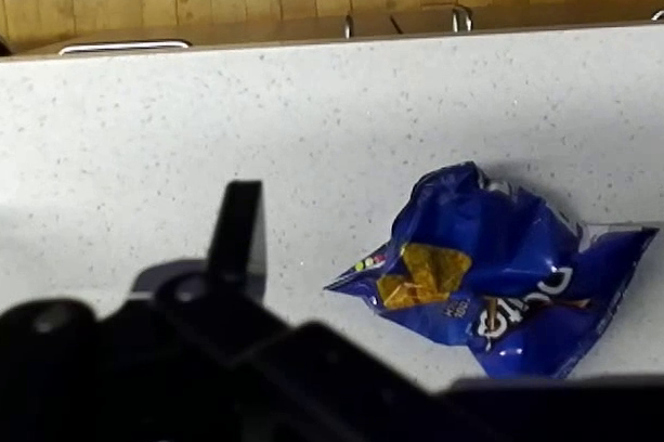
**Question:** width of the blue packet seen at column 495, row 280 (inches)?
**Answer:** about 5.1 inches

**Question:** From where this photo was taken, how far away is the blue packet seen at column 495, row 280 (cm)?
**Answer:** about 43.3 centimetres

